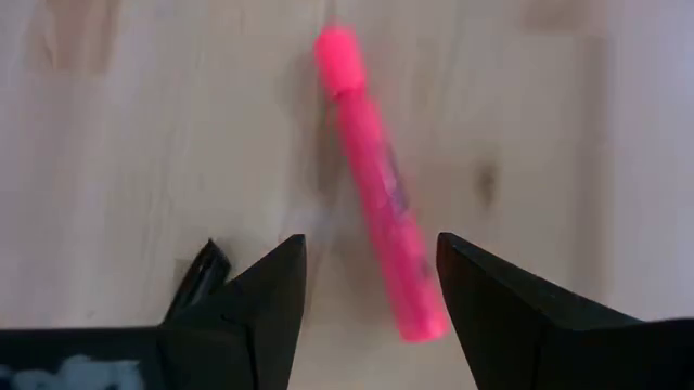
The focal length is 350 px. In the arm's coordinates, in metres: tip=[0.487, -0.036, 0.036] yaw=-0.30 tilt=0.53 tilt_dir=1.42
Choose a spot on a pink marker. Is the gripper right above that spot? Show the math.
Pink marker: at (396, 236)
Spot straight below the gripper: (378, 252)
Gap right in the picture ≈ 0.008 m
Gap up in the picture ≈ 0.006 m
Picture right, in the arm's axes = (cos(yaw), sin(yaw)) = (cos(-0.30), sin(-0.30)) = (0.955, -0.296)
Picture up, in the arm's axes = (-sin(yaw), cos(yaw)) = (0.296, 0.955)
Move = gap right · picture right + gap up · picture up = 0.008 · (0.955, -0.296) + 0.006 · (0.296, 0.955) = (0.009, 0.003) m
Target = tip + move = (0.487, -0.036) + (0.009, 0.003) = (0.496, -0.033) m
Distance to move = √(0.009² + 0.003²) = 0.009 m
Lined up (within 0.02 m)? 0.009 < 0.02, so yes
